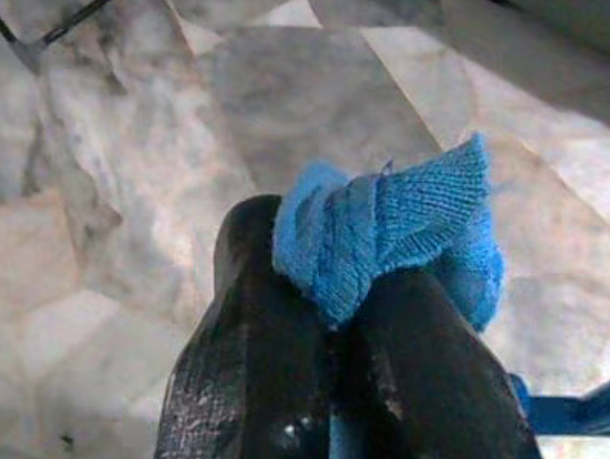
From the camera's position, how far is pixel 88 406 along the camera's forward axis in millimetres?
792

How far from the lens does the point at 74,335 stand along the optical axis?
824 mm

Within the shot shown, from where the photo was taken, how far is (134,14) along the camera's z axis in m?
1.082

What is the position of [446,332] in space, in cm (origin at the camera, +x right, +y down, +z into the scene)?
(1.4, 1.0, 6.5)

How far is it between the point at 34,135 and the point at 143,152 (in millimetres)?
180

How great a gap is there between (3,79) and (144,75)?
237 mm

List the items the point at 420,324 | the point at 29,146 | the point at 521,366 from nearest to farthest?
the point at 420,324 → the point at 521,366 → the point at 29,146

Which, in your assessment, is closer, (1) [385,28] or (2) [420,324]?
(2) [420,324]

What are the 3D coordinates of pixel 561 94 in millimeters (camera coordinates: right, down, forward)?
(404, -213, 986)

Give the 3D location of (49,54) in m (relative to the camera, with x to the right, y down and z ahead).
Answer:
(-0.440, -0.301, 1.034)

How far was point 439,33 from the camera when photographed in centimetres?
104.7

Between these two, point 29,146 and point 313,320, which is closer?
point 313,320

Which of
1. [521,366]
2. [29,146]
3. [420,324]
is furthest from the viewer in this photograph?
[29,146]

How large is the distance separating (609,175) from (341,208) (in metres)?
0.965

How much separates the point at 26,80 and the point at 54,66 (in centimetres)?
5.1

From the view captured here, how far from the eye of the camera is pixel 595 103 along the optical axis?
979mm

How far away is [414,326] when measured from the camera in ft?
0.213

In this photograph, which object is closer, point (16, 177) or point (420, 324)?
point (420, 324)

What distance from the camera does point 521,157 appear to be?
3.080ft

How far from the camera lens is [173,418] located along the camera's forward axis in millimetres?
62

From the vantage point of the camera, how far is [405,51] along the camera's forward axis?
103.0 cm

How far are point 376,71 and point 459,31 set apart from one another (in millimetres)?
166

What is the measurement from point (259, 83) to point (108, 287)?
40.9cm
